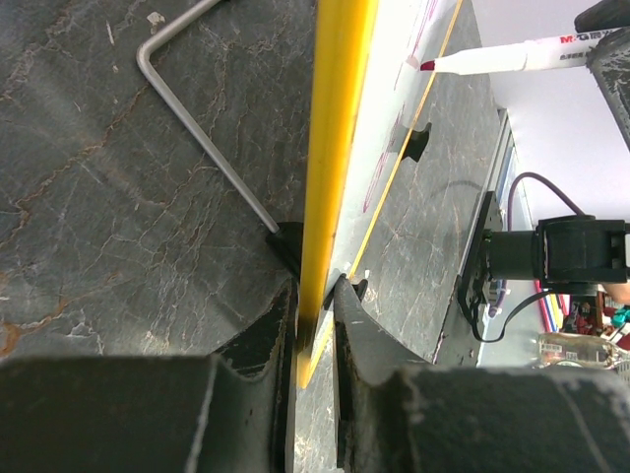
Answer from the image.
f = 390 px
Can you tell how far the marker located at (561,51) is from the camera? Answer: 122 millimeters.
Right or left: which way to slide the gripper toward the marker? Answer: Right.
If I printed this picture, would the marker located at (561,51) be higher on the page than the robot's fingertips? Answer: Yes.
